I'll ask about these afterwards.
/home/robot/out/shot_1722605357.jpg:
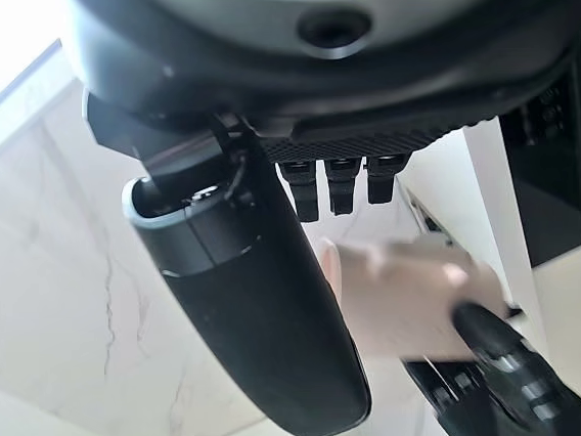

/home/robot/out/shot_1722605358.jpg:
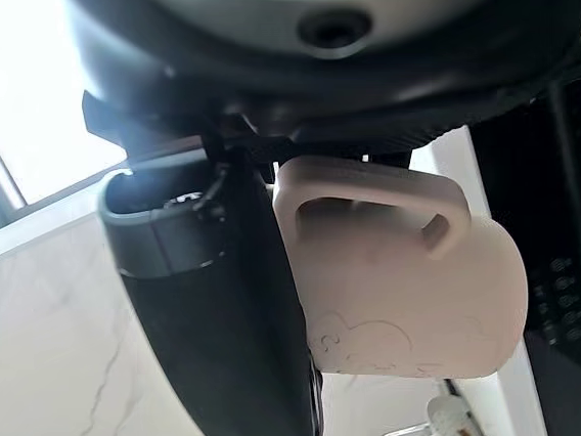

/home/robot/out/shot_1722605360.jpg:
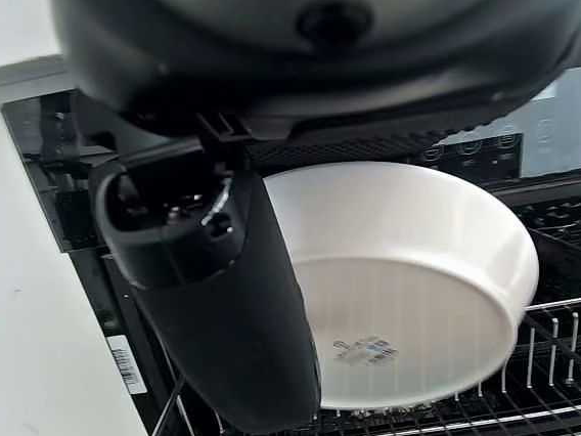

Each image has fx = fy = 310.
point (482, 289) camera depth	0.11 m
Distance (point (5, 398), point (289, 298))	0.31 m
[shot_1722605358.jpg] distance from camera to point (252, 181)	0.06 m
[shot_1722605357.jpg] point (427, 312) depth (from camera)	0.20 m
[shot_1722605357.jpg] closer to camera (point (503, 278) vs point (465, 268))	point (465, 268)
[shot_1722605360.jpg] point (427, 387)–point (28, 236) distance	0.27 m
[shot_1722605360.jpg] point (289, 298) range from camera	0.06 m
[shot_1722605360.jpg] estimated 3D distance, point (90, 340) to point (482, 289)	0.25 m
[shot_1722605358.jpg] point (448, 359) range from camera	0.10 m
